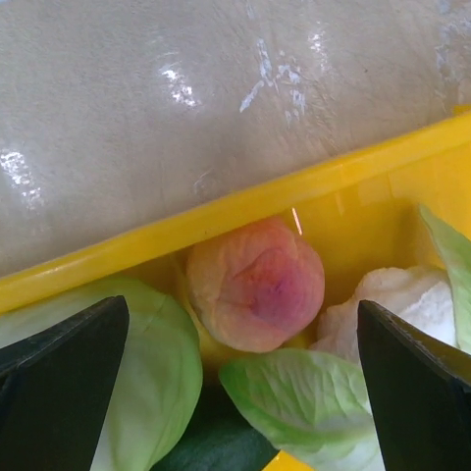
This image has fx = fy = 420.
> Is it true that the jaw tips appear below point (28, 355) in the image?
no
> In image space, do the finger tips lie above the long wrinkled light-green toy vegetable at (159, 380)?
yes
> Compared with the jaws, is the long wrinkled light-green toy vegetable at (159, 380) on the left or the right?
left
